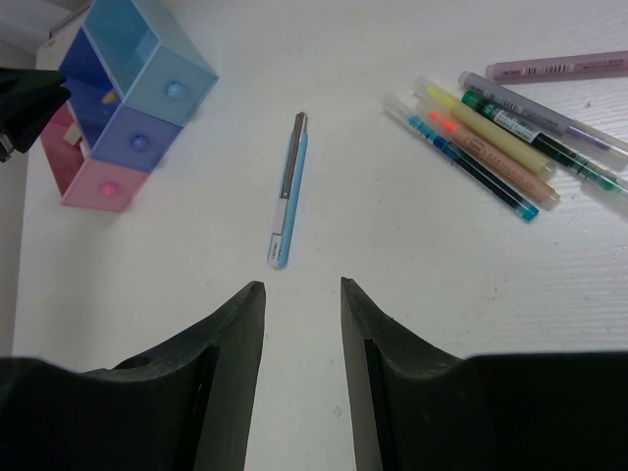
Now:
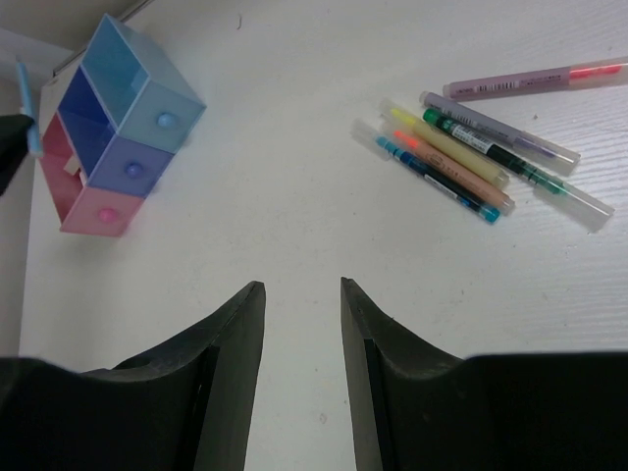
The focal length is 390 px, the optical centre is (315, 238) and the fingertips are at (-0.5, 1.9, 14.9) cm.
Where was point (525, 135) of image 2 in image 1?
[577, 125]
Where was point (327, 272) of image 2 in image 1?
[346, 261]
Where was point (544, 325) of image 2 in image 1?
[584, 328]
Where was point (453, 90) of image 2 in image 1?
[498, 72]
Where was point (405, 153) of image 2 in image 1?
[439, 138]
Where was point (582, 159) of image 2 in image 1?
out of view
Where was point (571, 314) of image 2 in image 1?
[615, 318]
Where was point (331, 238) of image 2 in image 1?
[352, 225]
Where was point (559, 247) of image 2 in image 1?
[607, 247]
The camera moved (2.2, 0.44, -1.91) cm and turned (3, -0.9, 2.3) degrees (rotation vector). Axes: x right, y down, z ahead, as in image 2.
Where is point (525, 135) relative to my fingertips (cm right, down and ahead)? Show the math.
Match in image 1: (577, 125)
Lens distortion: small
Corrected for the turn = (577, 125) rotated by (-3, 0.9, -2.3) degrees = (578, 135)
Shift in x = 578 − 525 = 53 px
Pixels from centre = 578 − 315 = 263 px
Depth = (focal length × move right − pixels from centre × move ahead) ÷ shift = (390 × 2.2 − 263 × (-1.91)) ÷ 53 = (858 − (-502.33)) ÷ 53 = 1360.33 ÷ 53 = 25.7 cm
Right of the camera ≈ 14.0 cm
Down from the camera ≈ -6.8 cm
Offset = (right, down, depth) − fingertips = (14.0, -6.8, 25.7) − (-0.5, 1.9, 14.9) = (14.5, -8.7, 10.8) cm
Would closing now pinch that exact spot? no
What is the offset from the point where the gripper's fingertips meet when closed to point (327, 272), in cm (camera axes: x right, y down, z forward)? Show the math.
Match in image 1: (346, 261)
Lens distortion: small
Corrected for the turn = (346, 261) rotated by (-3, 0.9, -2.3) degrees = (354, 280)
Shift in x = 354 − 327 = 27 px
Pixels from centre = 354 − 315 = 39 px
Depth = (focal length × move right − pixels from centre × move ahead) ÷ shift = (390 × 2.2 − 39 × (-1.91)) ÷ 27 = (858 − (-74.49)) ÷ 27 = 932.49 ÷ 27 = 34.5 cm
Right of the camera = (x − centre x) × depth ÷ focal length = (327 − 315) × 34.5 ÷ 390 = 1.1 cm
Down from the camera = (y − centre y) × depth ÷ focal length = (272 − 238) × 34.5 ÷ 390 = 3.0 cm
Offset = (right, down, depth) − fingertips = (1.1, 3.0, 34.5) − (-0.5, 1.9, 14.9) = (1.6, 1.1, 19.6) cm
Would closing now pinch that exact spot? no
